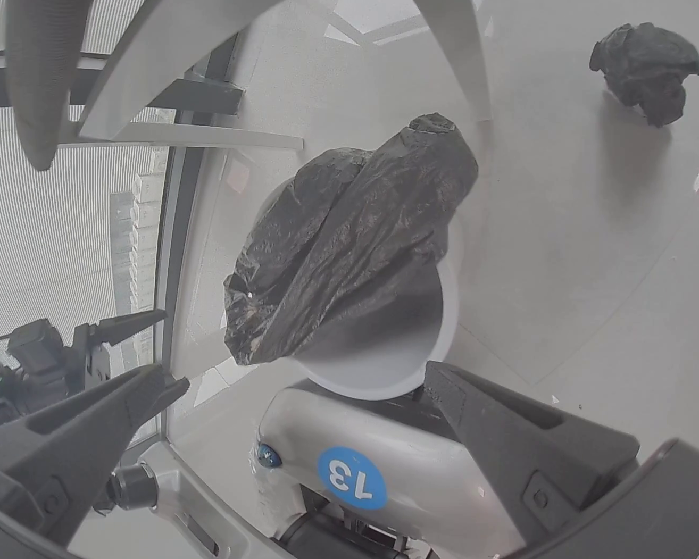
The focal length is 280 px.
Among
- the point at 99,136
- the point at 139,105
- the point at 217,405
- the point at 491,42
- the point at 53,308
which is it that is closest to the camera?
the point at 139,105

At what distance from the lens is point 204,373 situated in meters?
1.059

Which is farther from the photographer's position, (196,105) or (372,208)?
(196,105)

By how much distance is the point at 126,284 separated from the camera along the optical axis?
0.817 meters

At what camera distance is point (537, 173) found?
32.9 centimetres

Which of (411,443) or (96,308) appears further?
(96,308)

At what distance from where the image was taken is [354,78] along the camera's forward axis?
0.385 m

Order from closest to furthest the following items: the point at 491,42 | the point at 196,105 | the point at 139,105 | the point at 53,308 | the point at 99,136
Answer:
1. the point at 139,105
2. the point at 99,136
3. the point at 491,42
4. the point at 196,105
5. the point at 53,308

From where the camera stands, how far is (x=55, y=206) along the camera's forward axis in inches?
17.33

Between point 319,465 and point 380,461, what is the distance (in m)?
0.091

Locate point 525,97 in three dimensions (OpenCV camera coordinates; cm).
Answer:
(24.9, -22.6, 29.6)

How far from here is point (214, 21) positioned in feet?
0.237

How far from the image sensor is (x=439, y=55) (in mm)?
318

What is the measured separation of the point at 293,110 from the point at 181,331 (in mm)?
1014

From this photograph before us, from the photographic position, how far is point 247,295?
271mm

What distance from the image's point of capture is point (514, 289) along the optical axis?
1.309 feet

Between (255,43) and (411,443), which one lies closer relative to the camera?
(411,443)

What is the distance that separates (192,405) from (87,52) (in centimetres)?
159.2

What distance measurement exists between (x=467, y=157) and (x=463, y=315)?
1.077ft

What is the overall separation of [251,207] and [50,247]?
2.063 ft

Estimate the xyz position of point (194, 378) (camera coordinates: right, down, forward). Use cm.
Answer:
(-70.0, 49.3, 114.3)

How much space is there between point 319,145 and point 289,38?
235 mm

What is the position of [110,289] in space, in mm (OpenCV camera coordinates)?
(-851, 68, 769)
